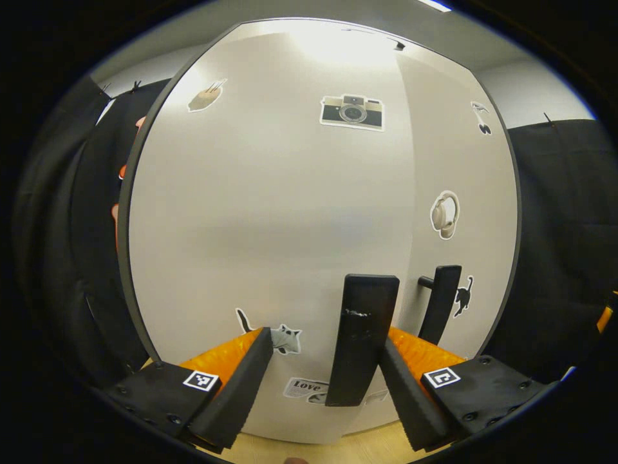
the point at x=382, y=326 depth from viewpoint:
10.8 centimeters
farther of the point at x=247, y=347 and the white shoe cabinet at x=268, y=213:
the white shoe cabinet at x=268, y=213
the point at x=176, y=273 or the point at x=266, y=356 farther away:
the point at x=176, y=273
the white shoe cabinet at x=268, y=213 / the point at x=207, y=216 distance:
4.9 centimeters
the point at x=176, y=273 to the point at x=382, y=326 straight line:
16.3 centimeters
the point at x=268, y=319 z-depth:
14.9 centimeters
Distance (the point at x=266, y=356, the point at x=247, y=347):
2.4 centimeters
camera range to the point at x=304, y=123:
14.4 centimeters
